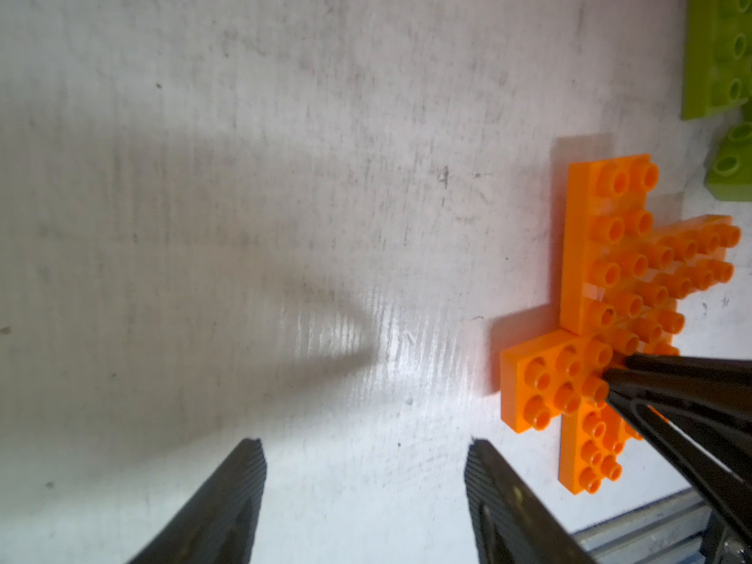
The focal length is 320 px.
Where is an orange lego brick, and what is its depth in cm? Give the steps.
Position in the image: (552, 367)
Endpoints: (501, 398), (611, 356)
Size in the image = √((611 - 501)² + (398 - 356)²) = 118 px
Real size ≈ 5.0 cm
Depth = focal length · real size / size in the image = 320 · 5.0 / 118 = 13.6 cm
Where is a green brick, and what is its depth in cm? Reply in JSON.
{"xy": [726, 37], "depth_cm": 13.5}
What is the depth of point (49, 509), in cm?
9.4
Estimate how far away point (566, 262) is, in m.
0.136
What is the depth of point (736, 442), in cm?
11.8
